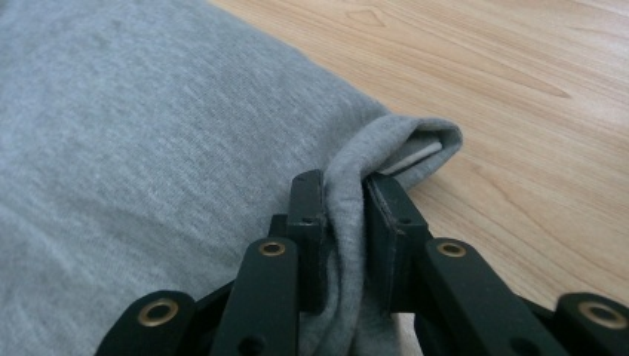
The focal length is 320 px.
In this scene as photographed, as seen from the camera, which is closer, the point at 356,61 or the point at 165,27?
the point at 165,27

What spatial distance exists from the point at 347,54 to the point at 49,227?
137 mm

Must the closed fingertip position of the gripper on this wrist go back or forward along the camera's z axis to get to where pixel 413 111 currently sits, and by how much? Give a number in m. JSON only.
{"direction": "forward", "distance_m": 0.030}

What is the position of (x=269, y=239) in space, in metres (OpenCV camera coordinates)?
(-0.010, 0.014, 0.071)

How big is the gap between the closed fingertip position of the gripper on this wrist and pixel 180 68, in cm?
7.3

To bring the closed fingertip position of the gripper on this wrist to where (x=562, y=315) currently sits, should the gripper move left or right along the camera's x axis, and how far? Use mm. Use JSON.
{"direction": "right", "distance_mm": 34}

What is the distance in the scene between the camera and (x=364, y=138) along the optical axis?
0.098m

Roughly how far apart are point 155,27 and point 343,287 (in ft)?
0.424

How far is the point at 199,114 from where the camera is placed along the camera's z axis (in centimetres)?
10.2

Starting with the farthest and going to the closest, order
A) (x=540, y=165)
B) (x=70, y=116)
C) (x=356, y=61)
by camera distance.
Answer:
(x=356, y=61) → (x=540, y=165) → (x=70, y=116)

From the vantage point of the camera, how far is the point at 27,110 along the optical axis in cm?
11.7

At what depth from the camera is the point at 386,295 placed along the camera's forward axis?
7.6cm

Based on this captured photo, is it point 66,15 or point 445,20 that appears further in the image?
point 445,20

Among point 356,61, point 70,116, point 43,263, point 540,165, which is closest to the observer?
point 43,263

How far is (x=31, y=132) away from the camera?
0.110m

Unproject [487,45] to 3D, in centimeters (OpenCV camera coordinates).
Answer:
(8.7, -6.6, 16.0)

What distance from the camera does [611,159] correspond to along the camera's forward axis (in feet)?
0.434

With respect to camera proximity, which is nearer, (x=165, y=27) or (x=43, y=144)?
(x=43, y=144)

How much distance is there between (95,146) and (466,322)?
11.1 cm

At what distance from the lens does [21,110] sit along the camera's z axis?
0.386ft

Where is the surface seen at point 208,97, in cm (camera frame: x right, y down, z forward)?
(-3.5, -2.6, 10.6)

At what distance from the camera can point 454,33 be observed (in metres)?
0.163

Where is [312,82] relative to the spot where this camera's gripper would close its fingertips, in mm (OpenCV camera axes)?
(-9, -40, 1)

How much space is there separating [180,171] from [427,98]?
0.110m

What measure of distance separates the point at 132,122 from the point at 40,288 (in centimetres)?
5.4

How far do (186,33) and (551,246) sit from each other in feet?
0.531

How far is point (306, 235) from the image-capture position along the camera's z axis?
7.3cm
